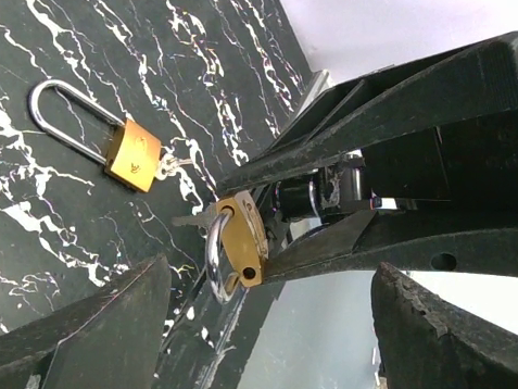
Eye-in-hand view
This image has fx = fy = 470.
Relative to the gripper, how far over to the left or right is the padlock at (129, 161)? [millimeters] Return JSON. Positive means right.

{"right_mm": -126}

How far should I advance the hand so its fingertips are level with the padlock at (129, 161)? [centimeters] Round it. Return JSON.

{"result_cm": 22}

